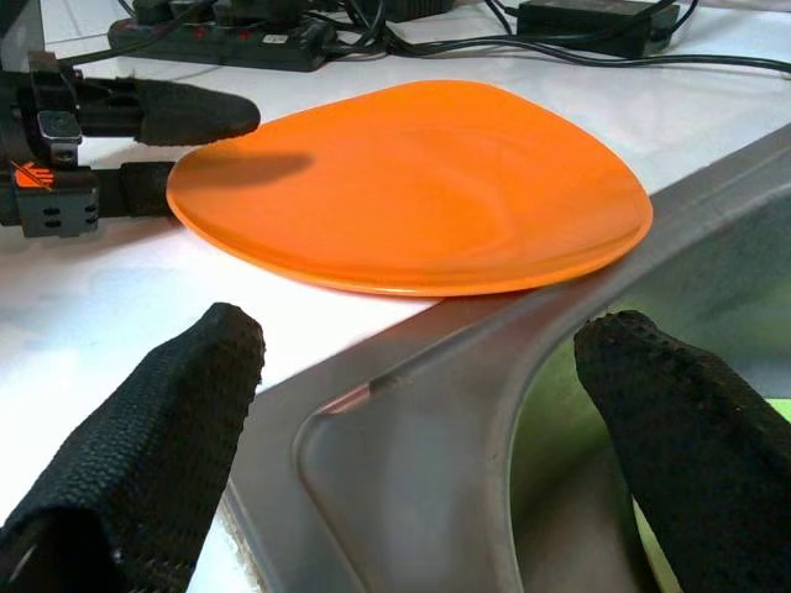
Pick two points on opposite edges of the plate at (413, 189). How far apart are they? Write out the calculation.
Physical size ≈ 22.8 cm
Edges: (171, 205), (634, 176)
Size in pixels = √((634 - 171)² + (205 - 176)²) = 464 px
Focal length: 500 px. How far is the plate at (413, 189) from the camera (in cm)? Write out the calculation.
Depth = focal length · physical size / size in pixels = 500 · 22.8 / 464 = 24.6 cm
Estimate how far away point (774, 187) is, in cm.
25.4
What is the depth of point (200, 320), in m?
0.090
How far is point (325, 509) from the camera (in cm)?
12.8
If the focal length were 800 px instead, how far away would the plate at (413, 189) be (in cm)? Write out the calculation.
Depth = focal length · physical size / size in pixels = 800 · 22.8 / 464 = 39.3 cm
